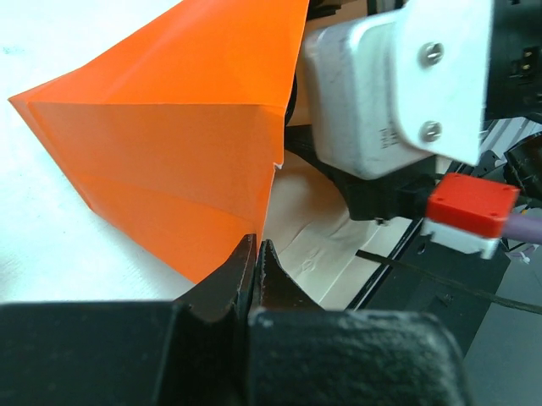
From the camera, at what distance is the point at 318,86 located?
95mm

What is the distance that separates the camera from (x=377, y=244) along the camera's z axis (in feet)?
1.340

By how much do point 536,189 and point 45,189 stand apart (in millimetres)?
529

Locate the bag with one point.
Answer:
(169,135)

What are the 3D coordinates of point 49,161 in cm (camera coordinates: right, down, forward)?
(-21.3, -4.4, 31.9)

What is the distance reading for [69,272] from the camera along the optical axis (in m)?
0.291

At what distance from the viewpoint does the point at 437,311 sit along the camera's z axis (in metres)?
0.403

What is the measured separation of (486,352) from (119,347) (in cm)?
49.5

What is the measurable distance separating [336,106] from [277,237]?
0.272m

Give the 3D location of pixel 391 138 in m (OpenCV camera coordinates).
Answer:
(0.034, -0.019, 0.093)

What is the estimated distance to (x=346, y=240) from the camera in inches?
15.41

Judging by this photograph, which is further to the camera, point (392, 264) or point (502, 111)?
point (392, 264)

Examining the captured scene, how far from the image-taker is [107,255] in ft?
1.003

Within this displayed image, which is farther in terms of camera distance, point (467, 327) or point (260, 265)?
point (467, 327)

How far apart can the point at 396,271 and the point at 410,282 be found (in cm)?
2.2

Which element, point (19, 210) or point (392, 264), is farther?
point (392, 264)

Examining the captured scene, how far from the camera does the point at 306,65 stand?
0.317ft

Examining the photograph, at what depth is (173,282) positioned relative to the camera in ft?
1.038
